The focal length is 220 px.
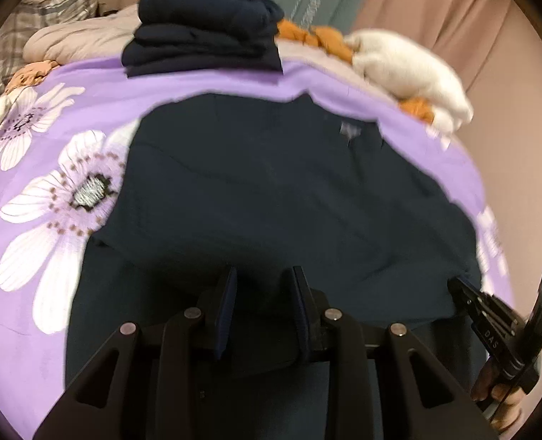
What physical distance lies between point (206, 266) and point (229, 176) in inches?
3.32

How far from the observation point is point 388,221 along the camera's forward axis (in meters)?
0.221

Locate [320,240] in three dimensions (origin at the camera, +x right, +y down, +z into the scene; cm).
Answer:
(4.1, 1.7, 17.9)

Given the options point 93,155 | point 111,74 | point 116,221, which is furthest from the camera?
point 111,74

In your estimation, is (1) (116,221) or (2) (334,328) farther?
(1) (116,221)

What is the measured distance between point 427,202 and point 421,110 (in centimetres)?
34.7

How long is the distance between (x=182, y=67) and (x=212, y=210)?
0.942 feet

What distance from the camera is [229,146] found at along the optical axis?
20.6cm

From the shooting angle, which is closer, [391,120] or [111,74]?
[111,74]

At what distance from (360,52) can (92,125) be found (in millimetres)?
607

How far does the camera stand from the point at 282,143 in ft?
0.778

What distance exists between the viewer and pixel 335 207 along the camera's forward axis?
0.207 metres

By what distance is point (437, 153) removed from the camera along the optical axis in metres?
0.428

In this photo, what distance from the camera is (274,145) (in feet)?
0.754

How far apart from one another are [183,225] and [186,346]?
9.9cm

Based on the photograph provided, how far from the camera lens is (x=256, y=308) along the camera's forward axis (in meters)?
0.136

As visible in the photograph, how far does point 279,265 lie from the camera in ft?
0.494

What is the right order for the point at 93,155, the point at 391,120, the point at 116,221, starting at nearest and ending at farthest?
the point at 116,221 → the point at 93,155 → the point at 391,120

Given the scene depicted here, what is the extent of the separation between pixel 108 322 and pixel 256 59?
1.296 feet

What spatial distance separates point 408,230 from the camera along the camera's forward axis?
8.73 inches

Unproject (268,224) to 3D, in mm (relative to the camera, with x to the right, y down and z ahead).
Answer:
(-2, 3, 169)

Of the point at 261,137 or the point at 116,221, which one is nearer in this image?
the point at 116,221

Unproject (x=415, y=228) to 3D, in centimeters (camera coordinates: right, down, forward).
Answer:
(17.9, 1.0, 22.7)
